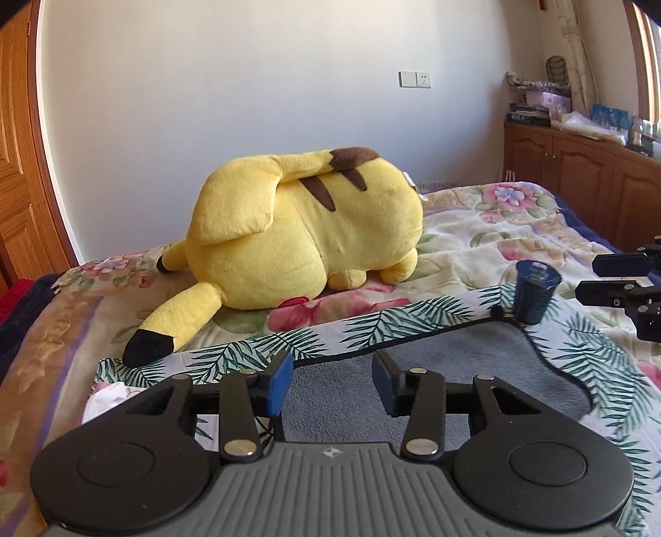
camera depth of the dark blue cup at pixel [533, 293]: 32 cm.
range to the large yellow plush toy at pixel [305, 231]: 44 cm.
Distance (the floral blanket at pixel [495, 231], the dark blue cup at pixel [533, 293]): 35 cm.
farther from camera (the towel at pixel [468, 353] vs the floral blanket at pixel [495, 231]): The floral blanket.
the wooden cabinet at pixel [586, 181] distance from viewpoint: 96 cm.
distance camera to point [477, 478]: 5 cm.
